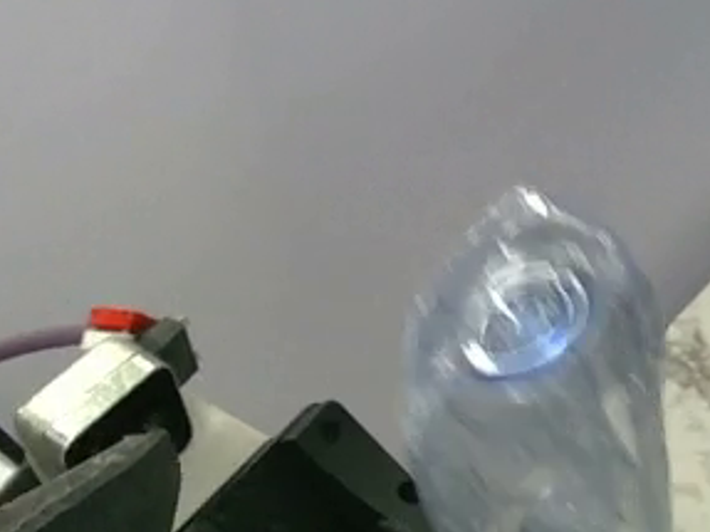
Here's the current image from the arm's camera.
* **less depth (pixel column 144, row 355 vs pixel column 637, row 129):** pixel column 144, row 355
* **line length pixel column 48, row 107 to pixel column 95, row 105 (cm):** 3.4
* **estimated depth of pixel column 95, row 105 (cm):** 79.3
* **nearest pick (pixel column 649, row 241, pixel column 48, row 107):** pixel column 48, row 107
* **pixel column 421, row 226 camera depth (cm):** 88.2
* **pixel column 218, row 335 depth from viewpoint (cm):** 85.0
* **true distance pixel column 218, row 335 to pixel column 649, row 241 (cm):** 42.7
